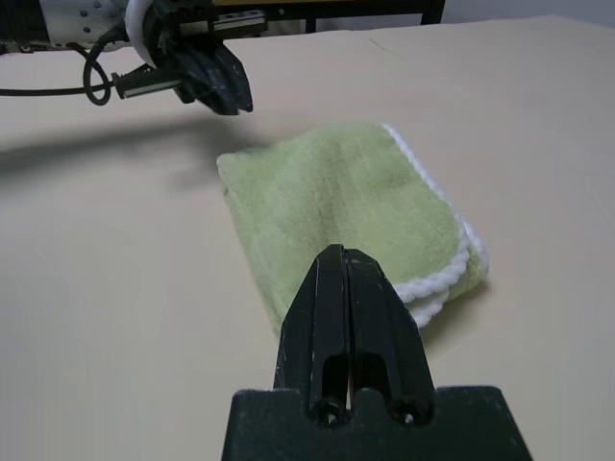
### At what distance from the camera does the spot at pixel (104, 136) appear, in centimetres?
Roughly 34.2 centimetres from the viewpoint.

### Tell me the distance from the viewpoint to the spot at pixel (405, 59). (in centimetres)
About 58.6 centimetres from the camera.

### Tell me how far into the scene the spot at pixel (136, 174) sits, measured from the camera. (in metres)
I'd estimate 0.298 metres.

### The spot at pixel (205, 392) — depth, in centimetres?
16.7 centimetres, roughly.

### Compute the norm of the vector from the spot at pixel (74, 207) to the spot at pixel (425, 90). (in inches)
It comes to 16.3 inches.

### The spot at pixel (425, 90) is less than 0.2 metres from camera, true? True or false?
false

